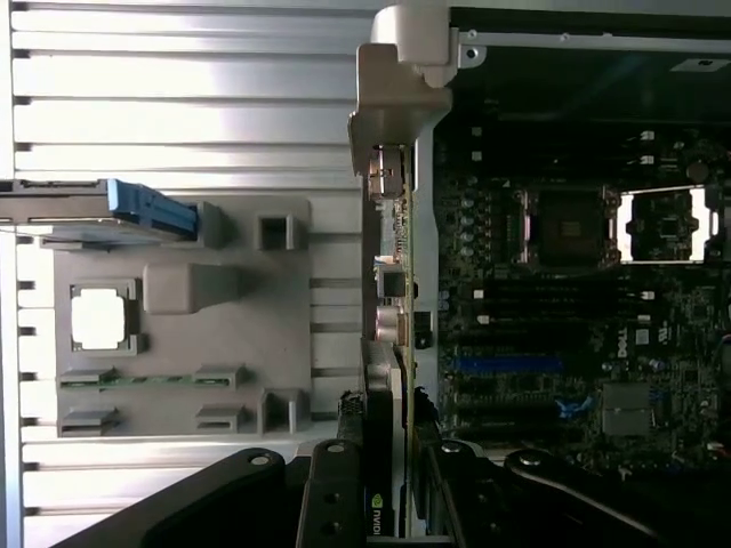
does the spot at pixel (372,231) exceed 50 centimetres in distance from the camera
No
